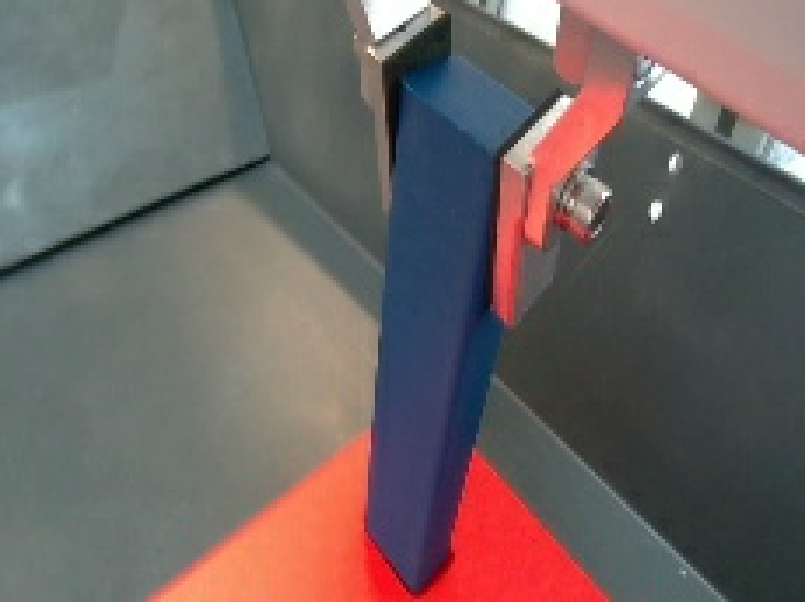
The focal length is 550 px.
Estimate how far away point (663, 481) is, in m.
0.30
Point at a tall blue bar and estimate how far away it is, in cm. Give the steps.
Position in the image: (439, 341)
Endpoints: (381, 318), (499, 333)
Apparent span = sqrt((499 - 381)^2 + (333 - 318)^2) = 119 px
Physical span: about 3.6 cm
Distance = focal length * physical span / apparent span = 550 * 3.6 / 119 = 16.6 cm
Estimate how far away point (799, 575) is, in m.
0.26
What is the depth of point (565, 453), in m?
0.33
